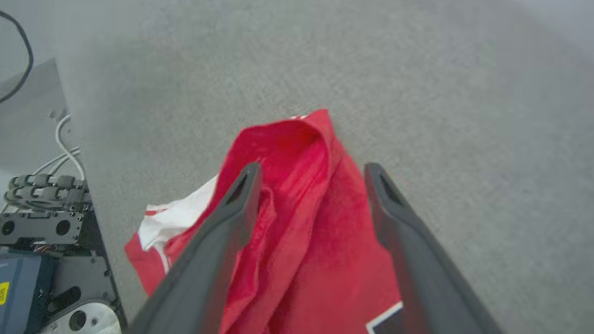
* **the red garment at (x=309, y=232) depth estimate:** 6.8 inches
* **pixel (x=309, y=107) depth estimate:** 8.0 inches
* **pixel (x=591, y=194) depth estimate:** 6.5 inches
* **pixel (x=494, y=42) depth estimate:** 8.5 inches
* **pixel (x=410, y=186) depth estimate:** 7.0 inches
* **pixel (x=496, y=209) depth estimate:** 6.6 inches
